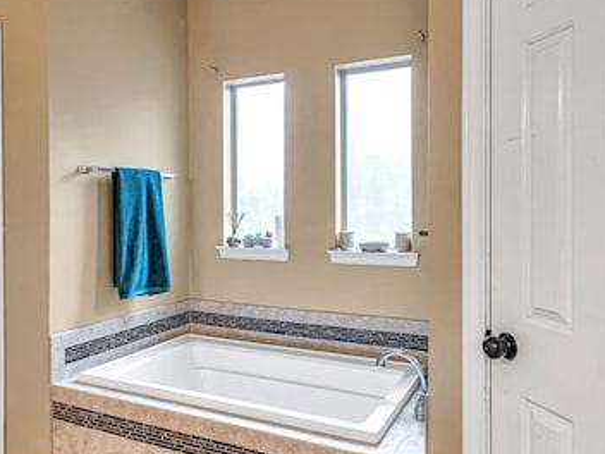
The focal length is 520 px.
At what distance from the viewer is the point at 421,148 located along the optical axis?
102 inches

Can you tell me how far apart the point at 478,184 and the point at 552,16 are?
1.37ft

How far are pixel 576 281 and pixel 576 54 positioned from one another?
0.45 meters

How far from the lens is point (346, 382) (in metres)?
2.64

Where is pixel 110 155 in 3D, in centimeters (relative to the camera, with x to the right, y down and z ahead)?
(-101, -38, 273)

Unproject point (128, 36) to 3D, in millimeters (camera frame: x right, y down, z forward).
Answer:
(-952, -1041, 2799)

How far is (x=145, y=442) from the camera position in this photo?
2.20 m

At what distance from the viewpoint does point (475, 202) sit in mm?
1304

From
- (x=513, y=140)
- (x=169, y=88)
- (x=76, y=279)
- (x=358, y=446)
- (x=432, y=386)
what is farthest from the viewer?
(x=169, y=88)

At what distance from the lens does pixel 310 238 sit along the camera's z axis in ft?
9.57

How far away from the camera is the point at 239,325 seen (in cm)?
313

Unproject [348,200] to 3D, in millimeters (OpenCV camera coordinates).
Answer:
(256, -154, 2902)

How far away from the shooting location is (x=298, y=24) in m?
2.88

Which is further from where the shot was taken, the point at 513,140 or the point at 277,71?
the point at 277,71

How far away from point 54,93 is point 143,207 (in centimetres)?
71

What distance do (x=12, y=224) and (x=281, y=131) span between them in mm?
1471

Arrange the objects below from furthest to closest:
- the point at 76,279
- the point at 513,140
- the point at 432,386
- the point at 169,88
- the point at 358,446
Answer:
the point at 169,88
the point at 76,279
the point at 358,446
the point at 432,386
the point at 513,140

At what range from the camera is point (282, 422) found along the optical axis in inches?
77.0

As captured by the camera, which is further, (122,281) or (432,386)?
(122,281)

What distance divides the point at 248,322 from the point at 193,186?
2.99ft

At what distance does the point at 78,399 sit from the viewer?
2366 millimetres

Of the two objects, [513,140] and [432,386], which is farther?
[432,386]

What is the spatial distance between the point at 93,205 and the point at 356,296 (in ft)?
4.76
